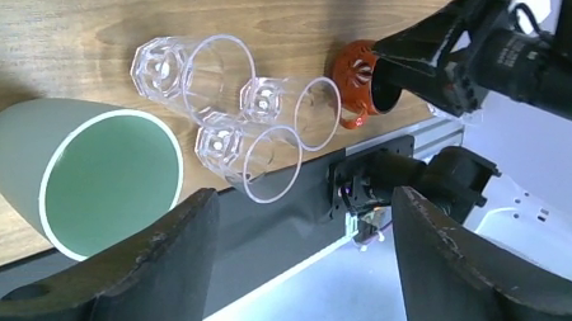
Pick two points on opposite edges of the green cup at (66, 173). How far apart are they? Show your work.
Real size ≈ 8.5 cm
Opposite edges: (9, 202), (165, 124)
Size in pixels = √((165 - 9)² + (202 - 124)²) = 174 px
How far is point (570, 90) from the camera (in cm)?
39.4
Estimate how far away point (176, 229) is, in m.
0.106
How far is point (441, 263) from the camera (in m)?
0.092
